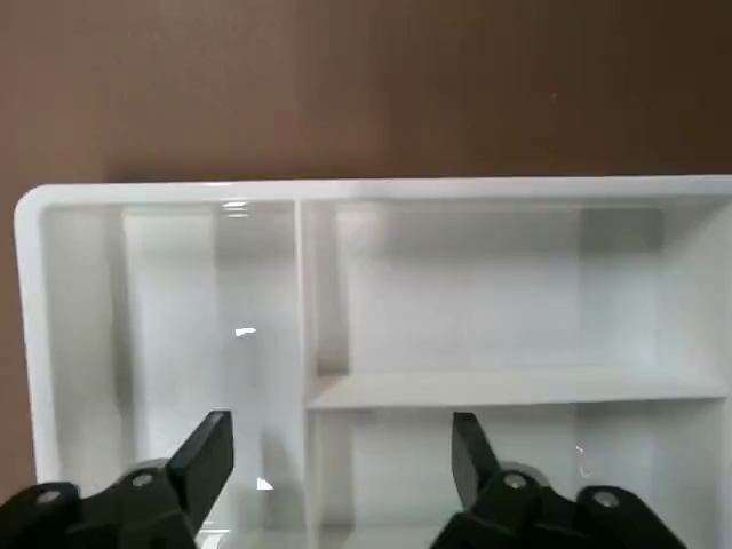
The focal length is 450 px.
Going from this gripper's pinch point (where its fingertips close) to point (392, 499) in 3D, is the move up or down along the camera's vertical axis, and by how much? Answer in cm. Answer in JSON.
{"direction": "down", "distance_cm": 3.7}

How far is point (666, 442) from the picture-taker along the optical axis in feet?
0.554

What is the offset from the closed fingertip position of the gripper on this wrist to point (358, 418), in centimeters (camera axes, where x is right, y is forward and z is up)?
(0.5, 2.1, -0.4)

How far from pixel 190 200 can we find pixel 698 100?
0.194 m

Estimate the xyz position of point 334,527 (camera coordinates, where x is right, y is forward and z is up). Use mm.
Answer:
(-14, 179, -100)

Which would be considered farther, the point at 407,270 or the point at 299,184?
the point at 407,270

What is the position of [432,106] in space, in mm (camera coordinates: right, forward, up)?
(25, 170, 67)

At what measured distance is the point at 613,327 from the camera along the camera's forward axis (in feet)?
0.566

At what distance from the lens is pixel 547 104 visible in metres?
0.171

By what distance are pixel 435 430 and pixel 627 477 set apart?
8.1 cm

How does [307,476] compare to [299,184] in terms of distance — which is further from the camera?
[307,476]

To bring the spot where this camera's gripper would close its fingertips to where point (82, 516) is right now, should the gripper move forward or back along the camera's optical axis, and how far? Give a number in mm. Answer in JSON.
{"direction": "back", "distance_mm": 60}

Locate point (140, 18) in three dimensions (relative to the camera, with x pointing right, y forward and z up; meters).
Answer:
(-0.086, 0.165, 0.099)

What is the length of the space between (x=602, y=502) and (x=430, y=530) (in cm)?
10.3

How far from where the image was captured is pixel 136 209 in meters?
0.160

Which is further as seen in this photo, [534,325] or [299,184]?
[534,325]

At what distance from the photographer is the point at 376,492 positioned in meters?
0.178

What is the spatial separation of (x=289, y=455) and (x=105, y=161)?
0.135 meters

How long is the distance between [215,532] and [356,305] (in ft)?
0.350

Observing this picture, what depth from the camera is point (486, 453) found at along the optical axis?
0.115 meters

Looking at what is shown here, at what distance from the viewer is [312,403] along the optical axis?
0.536ft

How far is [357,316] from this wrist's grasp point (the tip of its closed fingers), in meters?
0.041

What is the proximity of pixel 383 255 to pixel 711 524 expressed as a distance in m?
0.153

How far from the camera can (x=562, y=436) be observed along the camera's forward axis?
17.9 cm

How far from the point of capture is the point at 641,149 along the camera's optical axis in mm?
173
